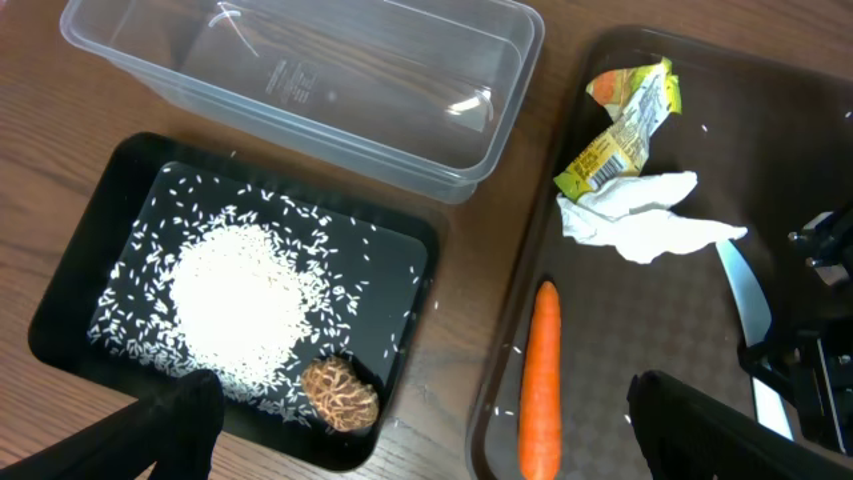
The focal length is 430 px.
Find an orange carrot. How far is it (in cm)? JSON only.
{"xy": [540, 432], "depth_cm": 30.2}
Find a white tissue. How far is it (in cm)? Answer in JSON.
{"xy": [620, 218], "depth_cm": 32.6}
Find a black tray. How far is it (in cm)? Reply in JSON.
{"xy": [339, 452], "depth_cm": 32.0}
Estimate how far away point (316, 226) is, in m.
0.363
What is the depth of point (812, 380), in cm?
23.9
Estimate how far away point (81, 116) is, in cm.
39.4
